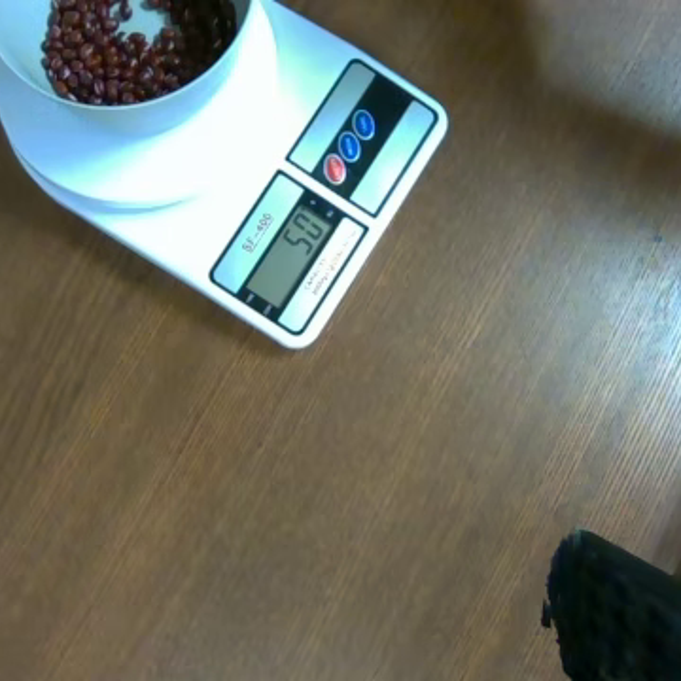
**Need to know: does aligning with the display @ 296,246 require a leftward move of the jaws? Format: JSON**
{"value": false}

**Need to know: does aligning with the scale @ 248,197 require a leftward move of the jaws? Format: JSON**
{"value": true}

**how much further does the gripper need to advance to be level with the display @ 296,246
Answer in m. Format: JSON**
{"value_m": 0.232}

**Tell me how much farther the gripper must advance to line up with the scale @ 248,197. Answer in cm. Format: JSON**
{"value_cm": 24.2}

